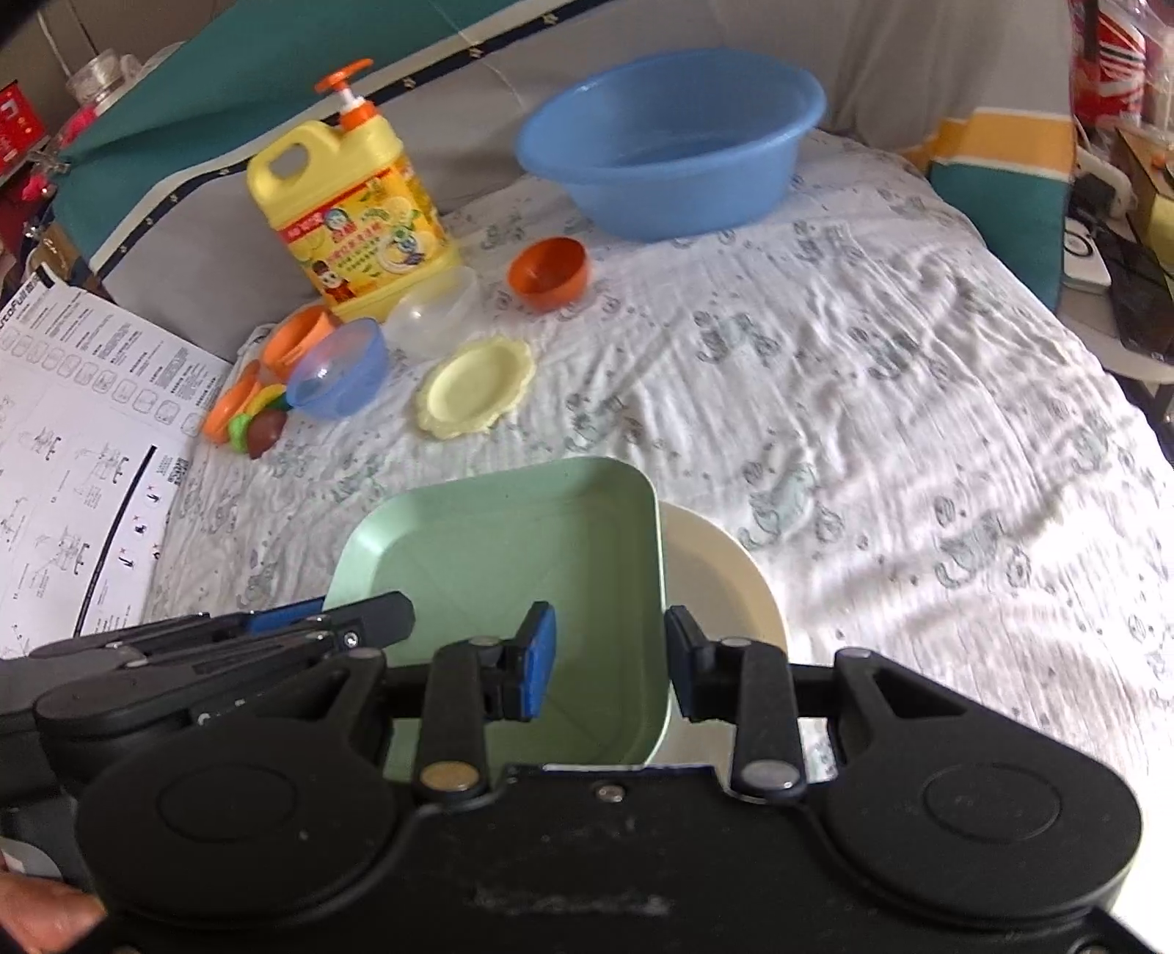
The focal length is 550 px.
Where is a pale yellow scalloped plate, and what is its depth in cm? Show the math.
Position in the image: (483, 382)
Endpoints: (421, 429), (529, 347)
Apparent span = √((529 - 421)² + (429 - 347)²) = 136 px
Physical span ≈ 9.9 cm
Distance = focal length · physical span / apparent span = 550 · 9.9 / 136 = 40.0 cm
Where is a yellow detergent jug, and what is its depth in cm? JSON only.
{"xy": [356, 216], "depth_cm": 41.3}
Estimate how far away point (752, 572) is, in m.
0.23
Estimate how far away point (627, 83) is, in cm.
44.9
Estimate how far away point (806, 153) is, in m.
0.45
